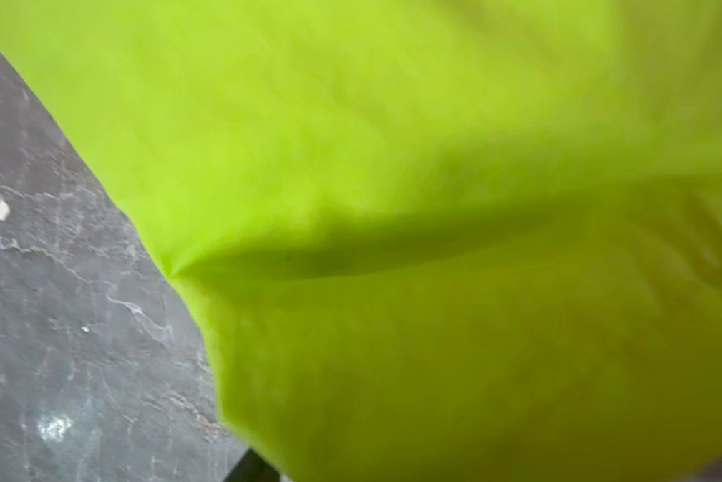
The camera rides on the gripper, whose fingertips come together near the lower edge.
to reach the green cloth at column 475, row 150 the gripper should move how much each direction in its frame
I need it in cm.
2 to the right, then 5 up, then 4 forward
